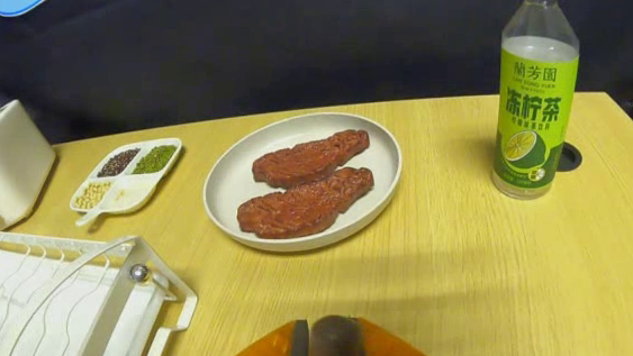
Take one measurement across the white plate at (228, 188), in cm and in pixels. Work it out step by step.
True span ≈ 19.8 cm
Edges: (206, 210), (400, 155)
Apparent span = sqrt((400 - 206)^2 + (210 - 155)^2) = 202 px
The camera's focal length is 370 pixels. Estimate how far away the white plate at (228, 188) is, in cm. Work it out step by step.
Distance from the camera = focal length * true span / apparent span = 370 * 19.8 / 202 = 36.3 cm
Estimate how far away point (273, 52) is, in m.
0.530
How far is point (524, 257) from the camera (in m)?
0.250
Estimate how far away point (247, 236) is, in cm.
32.1
